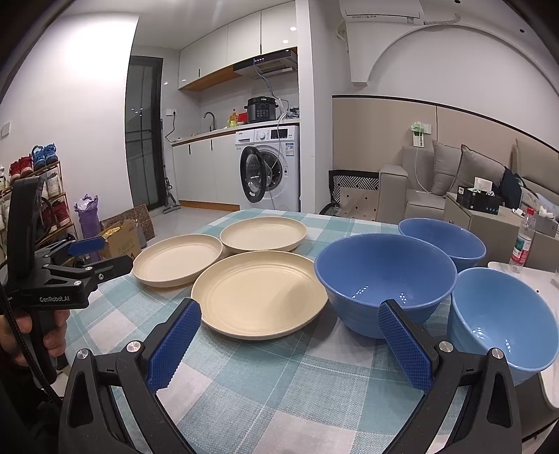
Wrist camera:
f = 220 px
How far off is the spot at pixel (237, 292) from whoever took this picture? ~31.2 cm
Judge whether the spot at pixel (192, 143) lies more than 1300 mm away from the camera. yes
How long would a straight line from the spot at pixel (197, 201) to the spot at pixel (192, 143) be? ~74.1 cm
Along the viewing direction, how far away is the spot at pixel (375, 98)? ~158.4 cm
